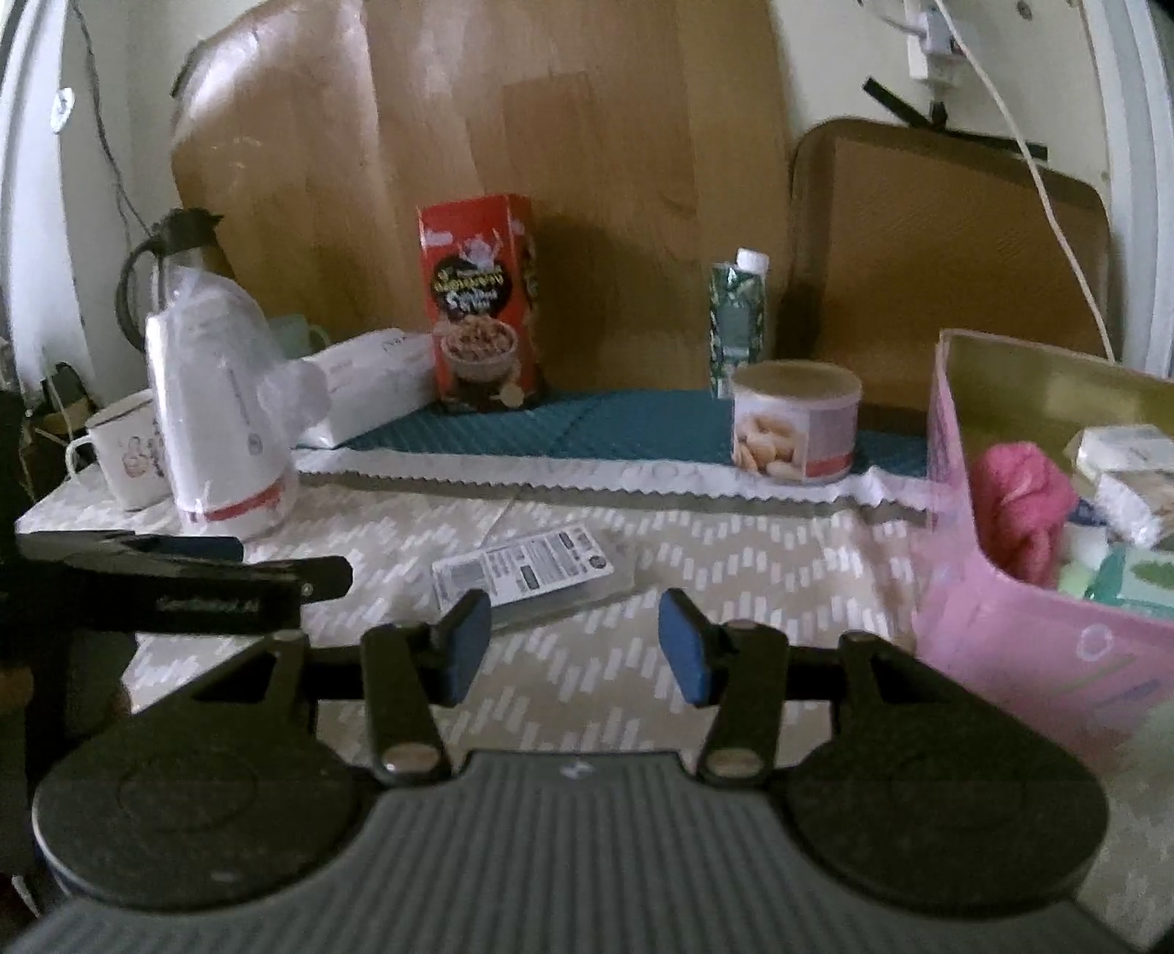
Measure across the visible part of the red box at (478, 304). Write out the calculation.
Real span ≈ 9.4 cm
Opposite edges: (427, 309), (536, 299)
Span in pixels = √((536 - 427)² + (309 - 299)²) = 109 px
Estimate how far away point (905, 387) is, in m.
0.435
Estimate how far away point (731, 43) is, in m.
0.366
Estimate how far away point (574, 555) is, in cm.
24.1
